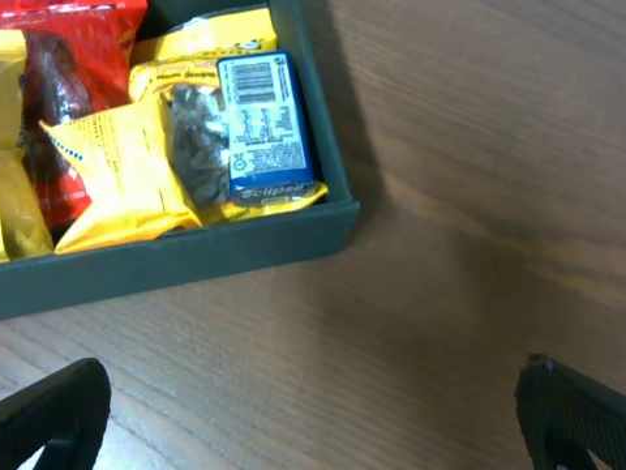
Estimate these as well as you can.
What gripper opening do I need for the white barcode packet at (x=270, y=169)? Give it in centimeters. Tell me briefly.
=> I'd say 3.4 centimeters.
